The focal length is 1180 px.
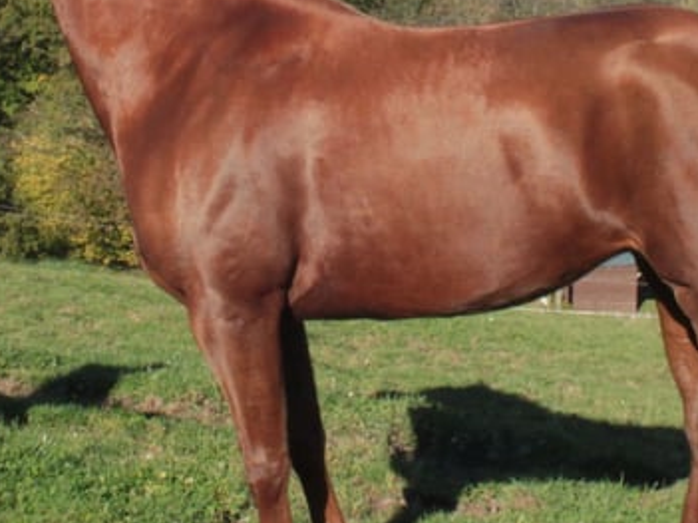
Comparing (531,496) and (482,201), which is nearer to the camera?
(482,201)

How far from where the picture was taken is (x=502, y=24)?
4.60 meters

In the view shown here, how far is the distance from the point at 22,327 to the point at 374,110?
10.2m

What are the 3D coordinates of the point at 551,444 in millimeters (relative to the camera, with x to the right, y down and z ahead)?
(1365, 1225, 7919)

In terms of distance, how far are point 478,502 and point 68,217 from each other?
1243 inches

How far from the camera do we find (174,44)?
15.4ft

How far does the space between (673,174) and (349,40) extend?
1343mm

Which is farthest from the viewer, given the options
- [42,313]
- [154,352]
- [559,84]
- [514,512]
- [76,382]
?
[42,313]

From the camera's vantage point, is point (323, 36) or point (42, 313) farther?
point (42, 313)

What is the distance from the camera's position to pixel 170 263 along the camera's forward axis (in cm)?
450

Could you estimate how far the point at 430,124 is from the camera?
431cm

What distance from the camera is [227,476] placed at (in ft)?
20.6

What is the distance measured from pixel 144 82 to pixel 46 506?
2.13m

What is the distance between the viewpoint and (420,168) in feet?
14.1

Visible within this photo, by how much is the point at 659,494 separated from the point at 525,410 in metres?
3.20

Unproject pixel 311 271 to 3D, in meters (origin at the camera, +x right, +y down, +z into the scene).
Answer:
(-0.14, 0.04, 4.50)

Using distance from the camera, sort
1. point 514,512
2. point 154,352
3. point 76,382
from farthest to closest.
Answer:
point 154,352 > point 76,382 > point 514,512

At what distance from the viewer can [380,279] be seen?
176 inches

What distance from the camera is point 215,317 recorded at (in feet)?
14.6

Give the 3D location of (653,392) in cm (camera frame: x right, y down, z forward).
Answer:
(360, 155, 1385)

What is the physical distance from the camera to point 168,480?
6.16m

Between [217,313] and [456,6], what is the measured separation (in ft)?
108

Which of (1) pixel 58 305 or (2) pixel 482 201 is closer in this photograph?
(2) pixel 482 201
